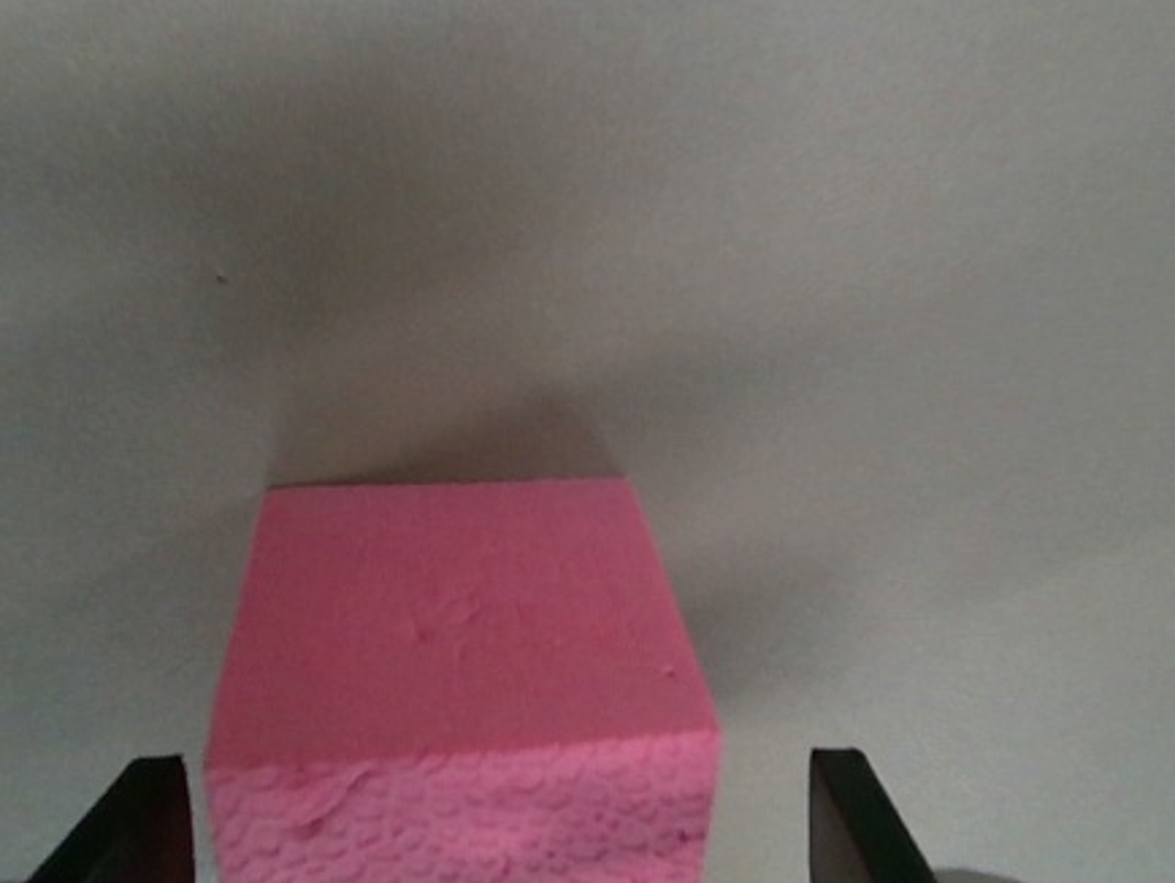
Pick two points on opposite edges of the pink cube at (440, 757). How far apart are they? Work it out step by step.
Actual size ≈ 5.5 cm
Edges: (209, 757), (716, 757)
Apparent size = 716 - 209 = 507 px
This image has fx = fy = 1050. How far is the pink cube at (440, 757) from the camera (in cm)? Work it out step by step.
Depth = focal length * actual size / apparent size = 1050 * 5.5 / 507 = 11.4 cm
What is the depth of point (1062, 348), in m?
0.174
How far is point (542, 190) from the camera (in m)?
0.149
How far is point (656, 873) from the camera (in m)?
0.123
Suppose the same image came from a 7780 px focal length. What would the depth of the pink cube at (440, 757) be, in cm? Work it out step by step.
Depth = focal length * actual size / apparent size = 7780 * 5.5 / 507 = 84.4 cm
